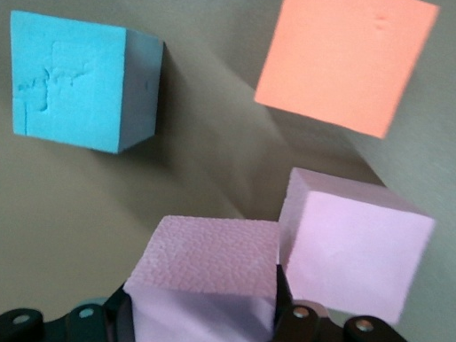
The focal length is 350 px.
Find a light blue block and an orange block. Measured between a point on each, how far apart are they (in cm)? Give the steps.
Light blue block: pixel (85, 78), depth ≈ 16.8 cm
Orange block: pixel (349, 39), depth ≈ 14.8 cm
Difference across the image ≈ 12.4 cm
Depth difference = 16.8 - 14.8 = 2.0 cm
Straight-line distance = √(difference across the image² + depth difference²) = √(12.4² + 2.0²) = 12.6 cm
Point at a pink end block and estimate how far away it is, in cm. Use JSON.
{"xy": [354, 240], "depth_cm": 17.1}
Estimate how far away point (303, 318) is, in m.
0.112
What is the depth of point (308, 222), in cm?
17.1
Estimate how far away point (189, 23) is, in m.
0.211
